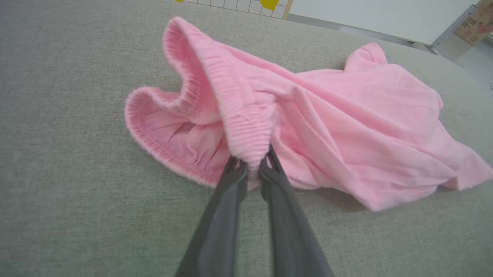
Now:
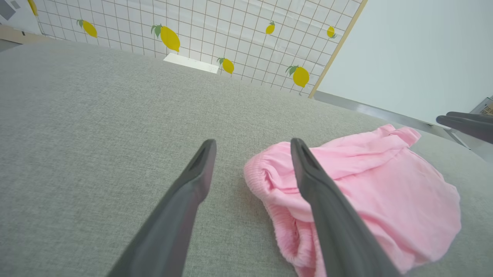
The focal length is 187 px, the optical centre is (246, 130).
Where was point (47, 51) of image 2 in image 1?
out of view
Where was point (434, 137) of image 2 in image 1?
[418, 52]
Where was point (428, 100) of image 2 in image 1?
[411, 13]
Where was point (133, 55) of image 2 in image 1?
out of view
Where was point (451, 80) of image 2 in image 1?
out of view
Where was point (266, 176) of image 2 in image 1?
moved
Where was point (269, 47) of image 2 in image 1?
out of view
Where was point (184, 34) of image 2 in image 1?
out of view
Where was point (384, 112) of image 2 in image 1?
[365, 33]
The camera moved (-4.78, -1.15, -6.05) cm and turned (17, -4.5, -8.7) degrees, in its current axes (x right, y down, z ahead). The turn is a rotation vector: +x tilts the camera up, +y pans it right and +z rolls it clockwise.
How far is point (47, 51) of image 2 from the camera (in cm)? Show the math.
Match in image 1: out of view, so can't triangulate
Depth ≈ 28.3 cm
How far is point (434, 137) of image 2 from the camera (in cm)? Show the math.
Match in image 1: (418, 52)
Lens distortion: too large to triangulate
Depth ≈ 43.2 cm
